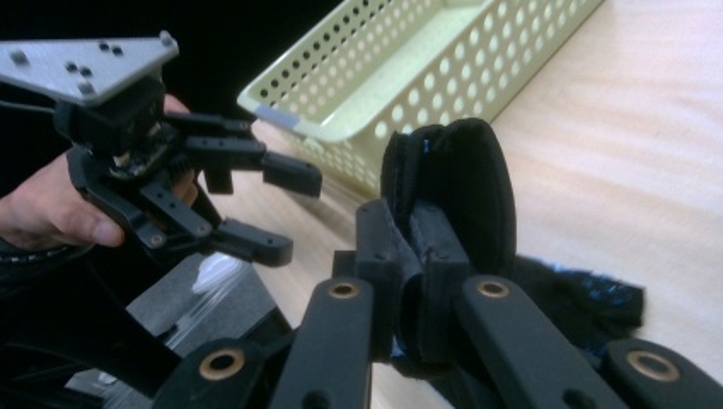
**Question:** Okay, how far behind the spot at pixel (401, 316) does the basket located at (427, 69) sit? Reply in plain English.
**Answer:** That's about 142 mm.

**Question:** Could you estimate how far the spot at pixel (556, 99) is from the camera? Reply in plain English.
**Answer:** 267 mm.

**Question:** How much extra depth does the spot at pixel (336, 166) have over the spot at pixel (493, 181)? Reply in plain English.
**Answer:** Close to 223 mm.

